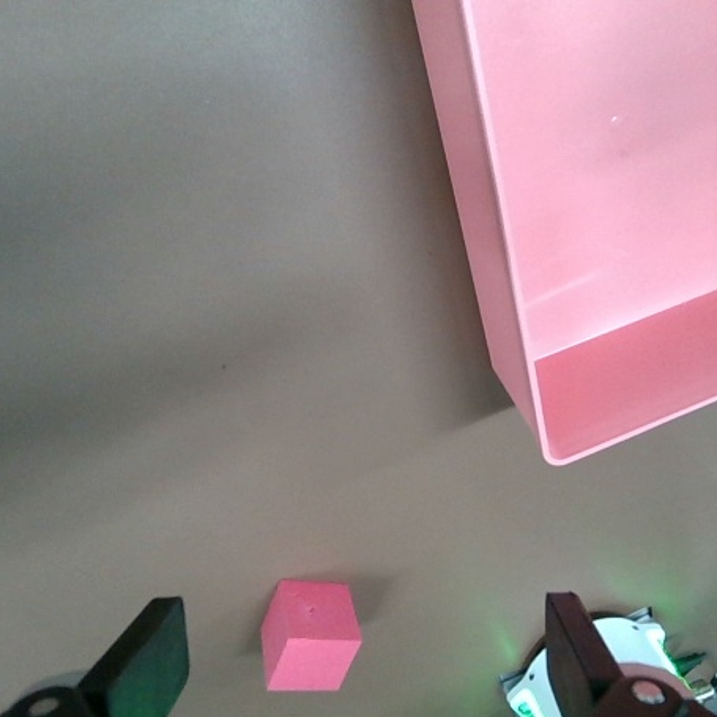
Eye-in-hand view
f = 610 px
Check the distance from my fingertips to the glossy pink plastic bin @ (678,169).
Answer: 14.7in
